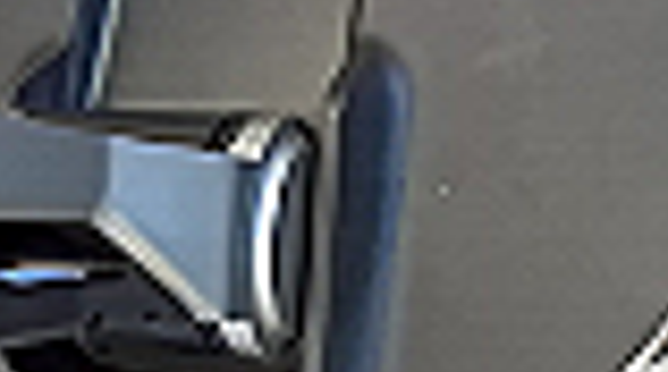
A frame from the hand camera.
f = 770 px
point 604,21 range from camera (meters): 0.396
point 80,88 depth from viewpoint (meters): 0.510
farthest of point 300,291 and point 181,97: point 181,97
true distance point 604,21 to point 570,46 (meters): 0.020
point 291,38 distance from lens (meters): 0.483
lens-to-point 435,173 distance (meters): 0.400
